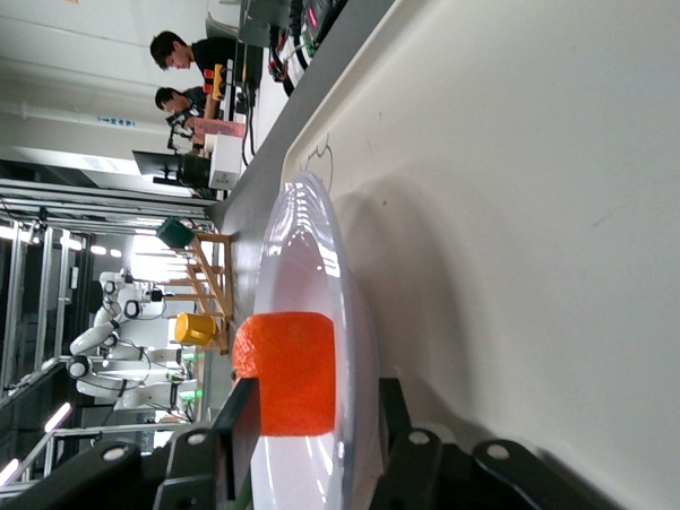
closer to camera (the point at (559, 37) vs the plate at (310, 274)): the point at (559, 37)
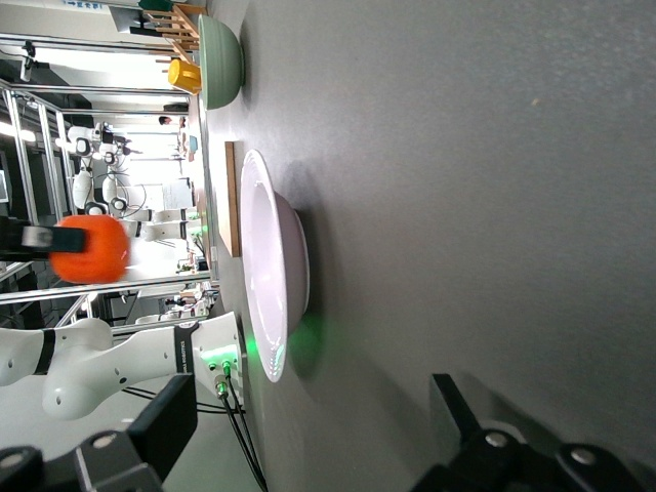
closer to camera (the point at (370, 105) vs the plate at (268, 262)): the point at (370, 105)
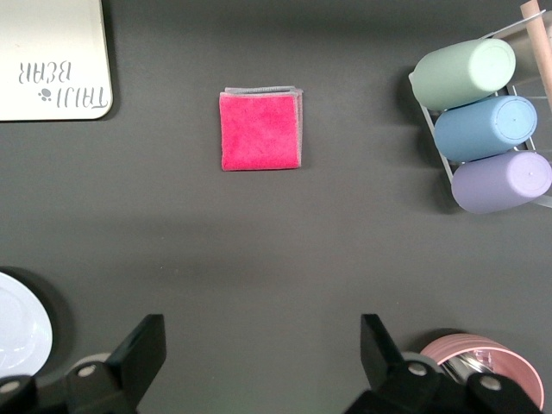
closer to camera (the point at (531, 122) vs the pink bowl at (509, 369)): the point at (531, 122)
